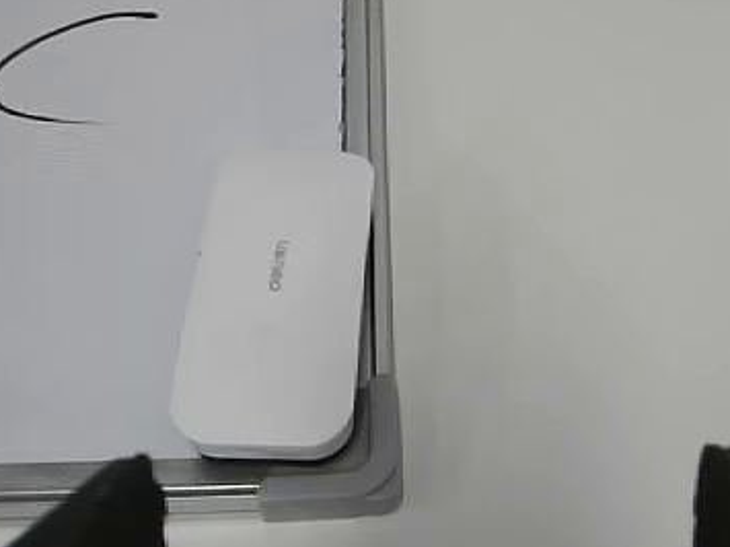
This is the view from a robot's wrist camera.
pixel column 70, row 31 distance from lens - 479 millimetres
the white table at column 661, row 225 to pixel column 62, row 140 straight line - 250 millimetres
Euclidean distance pixel column 644, row 29 to pixel column 266, row 334 - 250 millimetres
estimated 3D distance, pixel column 70, row 31 to pixel column 179, row 348 - 205 millimetres
pixel column 251, row 208 z-depth - 386 millimetres
